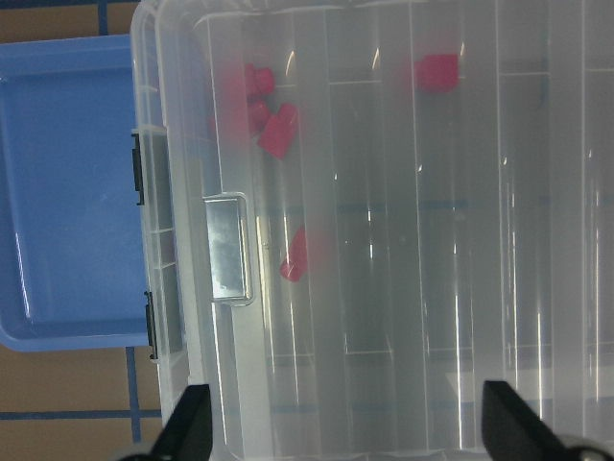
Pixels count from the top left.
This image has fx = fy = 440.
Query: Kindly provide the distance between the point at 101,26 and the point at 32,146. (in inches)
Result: Roughly 6.0 in.
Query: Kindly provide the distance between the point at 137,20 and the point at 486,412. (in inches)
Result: Roughly 12.0 in.
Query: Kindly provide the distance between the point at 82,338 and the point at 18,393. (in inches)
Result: Roughly 4.8 in.
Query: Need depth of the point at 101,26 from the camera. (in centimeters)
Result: Roughly 48.0 cm.
